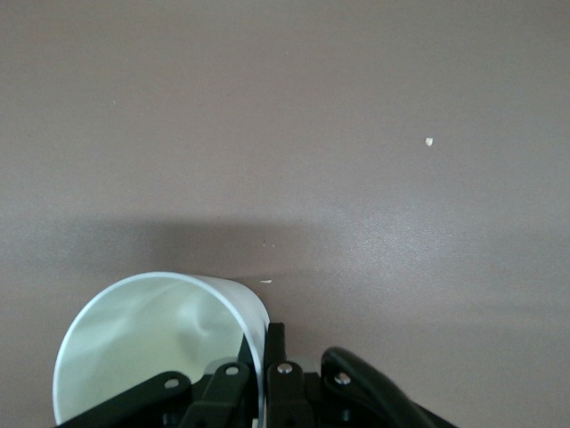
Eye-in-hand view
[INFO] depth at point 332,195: 7.9 inches
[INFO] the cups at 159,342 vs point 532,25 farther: point 532,25
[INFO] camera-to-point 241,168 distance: 8.0 inches
